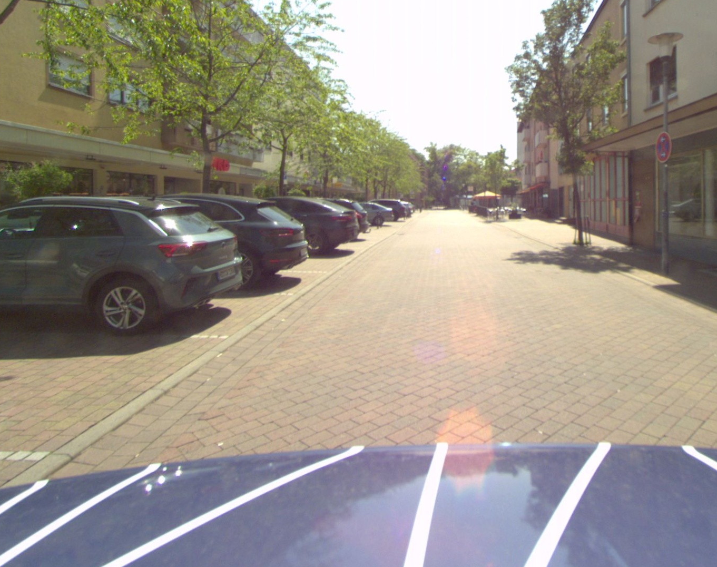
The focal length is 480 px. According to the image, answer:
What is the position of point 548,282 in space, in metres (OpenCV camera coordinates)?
(3.83, 0.00, 9.15)

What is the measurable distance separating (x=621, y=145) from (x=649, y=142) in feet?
2.31

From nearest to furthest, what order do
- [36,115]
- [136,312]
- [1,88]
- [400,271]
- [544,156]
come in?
[136,312] < [400,271] < [1,88] < [36,115] < [544,156]

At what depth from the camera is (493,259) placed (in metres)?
12.5

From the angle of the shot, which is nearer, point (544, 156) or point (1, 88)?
point (1, 88)

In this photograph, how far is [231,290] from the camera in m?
6.86

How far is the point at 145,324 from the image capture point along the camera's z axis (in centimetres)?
594

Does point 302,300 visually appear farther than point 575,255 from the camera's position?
No

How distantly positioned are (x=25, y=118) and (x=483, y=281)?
15.8 m

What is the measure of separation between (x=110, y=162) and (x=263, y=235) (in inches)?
542

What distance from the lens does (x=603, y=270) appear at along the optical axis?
33.9ft

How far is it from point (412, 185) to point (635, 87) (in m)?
56.6

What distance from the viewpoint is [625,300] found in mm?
7378

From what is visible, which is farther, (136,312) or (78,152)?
(78,152)

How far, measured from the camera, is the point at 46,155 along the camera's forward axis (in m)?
16.7

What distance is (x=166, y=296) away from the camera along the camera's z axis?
231 inches

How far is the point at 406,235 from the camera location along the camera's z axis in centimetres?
2300

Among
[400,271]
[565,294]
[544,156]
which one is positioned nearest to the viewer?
[565,294]

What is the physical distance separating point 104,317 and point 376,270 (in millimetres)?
6446

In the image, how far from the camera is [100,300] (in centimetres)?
615

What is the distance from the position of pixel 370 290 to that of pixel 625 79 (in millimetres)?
13863

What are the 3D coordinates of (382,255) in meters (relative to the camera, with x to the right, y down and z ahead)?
(0.86, -0.85, 14.48)

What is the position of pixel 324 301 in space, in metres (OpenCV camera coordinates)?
(-0.48, 0.27, 8.65)
